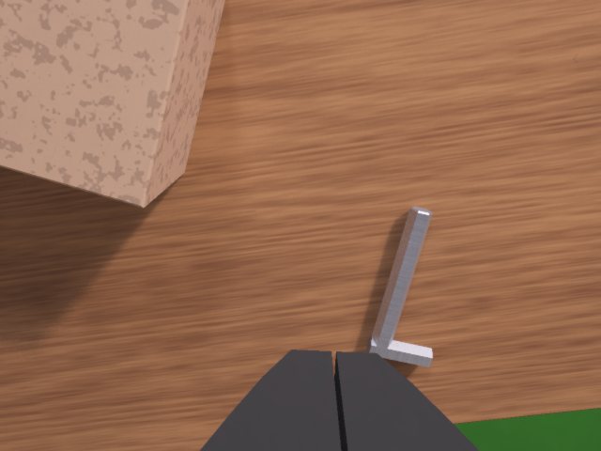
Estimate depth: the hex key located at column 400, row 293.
21.3 centimetres.
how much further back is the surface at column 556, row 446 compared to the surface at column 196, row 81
113.3 centimetres.
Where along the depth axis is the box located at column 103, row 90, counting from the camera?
14.5 centimetres.
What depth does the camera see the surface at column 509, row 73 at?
19.4 centimetres.
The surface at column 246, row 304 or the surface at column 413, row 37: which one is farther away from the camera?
The surface at column 246, row 304.
